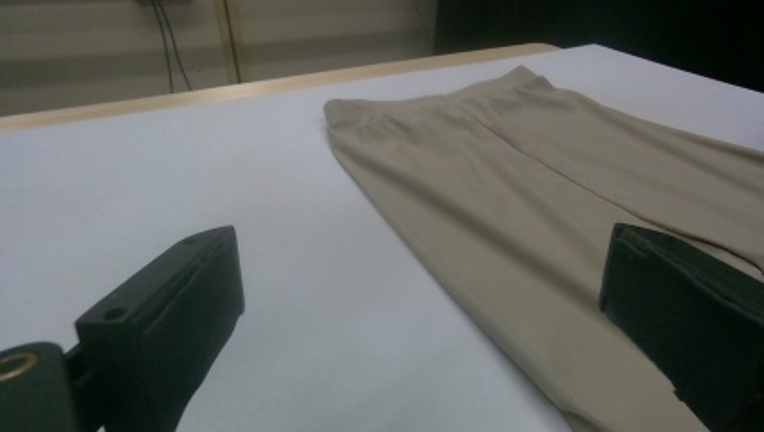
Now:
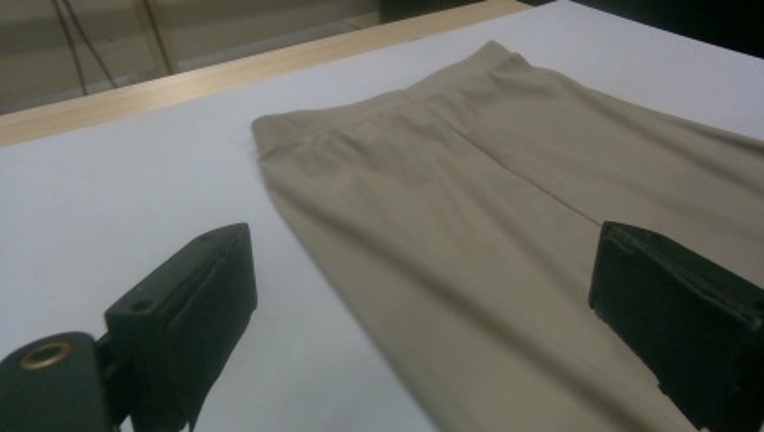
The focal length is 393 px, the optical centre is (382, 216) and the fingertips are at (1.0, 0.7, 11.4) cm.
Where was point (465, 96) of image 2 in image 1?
[494, 102]
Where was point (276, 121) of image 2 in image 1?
[343, 104]
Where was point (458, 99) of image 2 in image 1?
[487, 103]
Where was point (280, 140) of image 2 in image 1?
[345, 116]
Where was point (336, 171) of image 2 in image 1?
[384, 141]
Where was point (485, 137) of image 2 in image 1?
[505, 129]
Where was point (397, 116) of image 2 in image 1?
[436, 110]
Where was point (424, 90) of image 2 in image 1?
[460, 96]
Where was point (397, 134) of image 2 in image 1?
[435, 121]
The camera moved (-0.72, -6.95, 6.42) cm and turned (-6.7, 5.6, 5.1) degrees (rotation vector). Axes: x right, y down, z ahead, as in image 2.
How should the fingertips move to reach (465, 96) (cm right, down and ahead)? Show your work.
Same point in image 1: (494, 102)
Lens distortion: small
With the camera's turn undone = (494, 102) rotated by (6.7, -5.6, -5.1) degrees = (445, 45)
Disparity in y = 45 - 96 = -51 px
Pixels from centre = 45 - 216 = -171 px
Depth = (focal length * move down - pixels from centre * move ahead) / disparity = (393 * (-6.95) - (-171) * 6.42) / (-51) = (-2731.35 - (-1097.82)) / (-51) = -1633.53 / (-51) = 32.0 cm
Right of the camera = (x - centre x) * depth / focal length = (465 - 382) * 32.0 / 393 = 6.8 cm
Down from the camera = (y - centre y) * depth / focal length = (96 - 216) * 32.0 / 393 = -9.8 cm
From the fingertips = (right, down, depth) - fingertips = (6.8, -9.8, 32.0) - (1.0, 0.7, 11.4) = (5.8, -10.5, 20.6) cm
Would the fingertips close on that exact spot? no
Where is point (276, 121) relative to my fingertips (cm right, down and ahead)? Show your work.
Same point in image 1: (343, 104)
Lens distortion: small
With the camera's turn undone = (343, 104) rotated by (6.7, -5.6, -5.1) degrees = (289, 56)
Disparity in y = 56 - 121 = -65 px
Pixels from centre = 56 - 216 = -160 px
Depth = (focal length * move down - pixels from centre * move ahead) / disparity = (393 * (-6.95) - (-160) * 6.42) / (-65) = (-2731.35 - (-1027.2)) / (-65) = -1704.15 / (-65) = 26.2 cm
Right of the camera = (x - centre x) * depth / focal length = (276 - 382) * 26.2 / 393 = -7.1 cm
Down from the camera = (y - centre y) * depth / focal length = (121 - 216) * 26.2 / 393 = -6.3 cm
From the fingertips = (right, down, depth) - fingertips = (-7.1, -6.3, 26.2) - (1.0, 0.7, 11.4) = (-8.1, -7.0, 14.8) cm
Would the fingertips close on that exact spot? no
